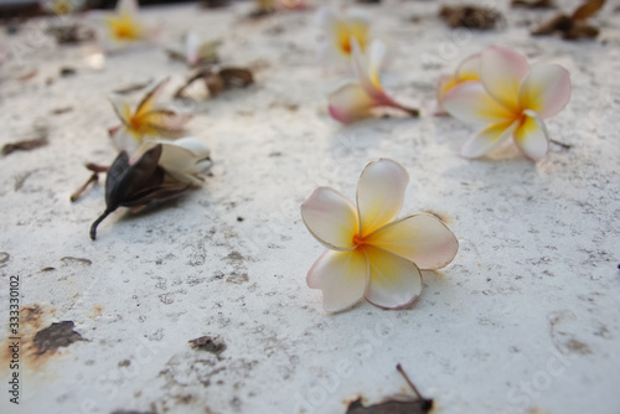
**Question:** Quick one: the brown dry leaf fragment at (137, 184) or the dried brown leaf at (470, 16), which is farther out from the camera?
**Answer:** The dried brown leaf

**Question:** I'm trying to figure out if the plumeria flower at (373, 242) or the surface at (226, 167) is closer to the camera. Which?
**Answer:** The plumeria flower at (373, 242)

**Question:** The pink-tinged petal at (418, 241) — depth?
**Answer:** 35 centimetres

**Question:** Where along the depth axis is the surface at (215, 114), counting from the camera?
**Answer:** 56 centimetres

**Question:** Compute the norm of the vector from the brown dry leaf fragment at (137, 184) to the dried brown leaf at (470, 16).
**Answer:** 37 centimetres

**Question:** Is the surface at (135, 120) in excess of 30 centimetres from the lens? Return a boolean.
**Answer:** True

